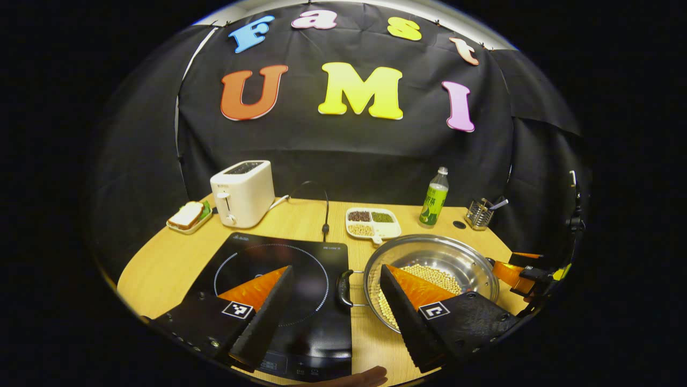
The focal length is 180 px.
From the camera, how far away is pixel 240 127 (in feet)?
1.884

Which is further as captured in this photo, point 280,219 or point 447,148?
point 447,148

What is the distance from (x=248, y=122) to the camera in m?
0.573

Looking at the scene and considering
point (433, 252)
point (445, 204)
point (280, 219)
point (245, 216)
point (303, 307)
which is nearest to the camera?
point (303, 307)

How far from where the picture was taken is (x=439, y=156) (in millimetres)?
646

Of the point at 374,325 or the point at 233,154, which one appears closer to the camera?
the point at 374,325

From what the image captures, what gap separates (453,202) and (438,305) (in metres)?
0.771

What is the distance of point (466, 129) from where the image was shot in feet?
1.864

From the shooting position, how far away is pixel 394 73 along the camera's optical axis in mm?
521

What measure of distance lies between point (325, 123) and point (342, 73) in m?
0.268

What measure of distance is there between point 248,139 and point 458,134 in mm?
909

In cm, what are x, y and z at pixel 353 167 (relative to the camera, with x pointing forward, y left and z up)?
(68.2, -4.8, 13.4)

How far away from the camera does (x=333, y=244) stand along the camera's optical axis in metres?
0.344

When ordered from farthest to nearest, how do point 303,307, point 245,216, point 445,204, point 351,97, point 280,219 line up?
point 445,204
point 351,97
point 280,219
point 245,216
point 303,307

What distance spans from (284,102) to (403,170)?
23.34 inches

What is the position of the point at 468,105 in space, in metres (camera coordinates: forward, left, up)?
(0.519, -0.591, 0.487)

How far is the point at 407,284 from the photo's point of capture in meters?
0.105

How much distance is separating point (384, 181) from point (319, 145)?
31.6 centimetres

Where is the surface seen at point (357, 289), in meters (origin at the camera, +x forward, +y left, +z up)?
(0.273, -0.028, -0.192)

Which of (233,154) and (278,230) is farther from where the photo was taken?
(233,154)

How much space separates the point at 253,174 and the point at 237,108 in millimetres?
432

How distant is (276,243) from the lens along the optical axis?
0.326m

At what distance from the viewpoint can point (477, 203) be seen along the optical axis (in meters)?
0.447
